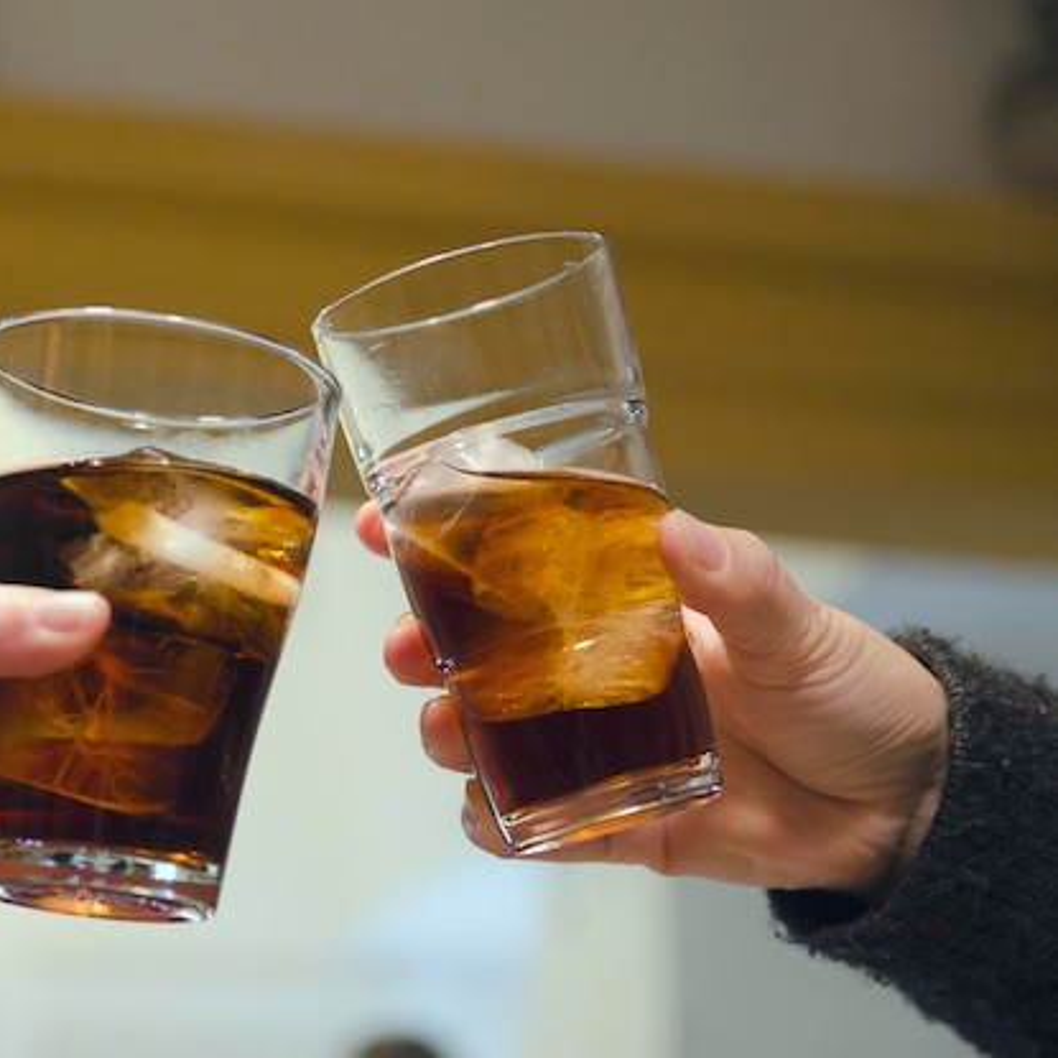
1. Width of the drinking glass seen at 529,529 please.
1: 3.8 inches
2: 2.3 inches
2
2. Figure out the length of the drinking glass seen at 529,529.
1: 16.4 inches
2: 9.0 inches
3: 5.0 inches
3
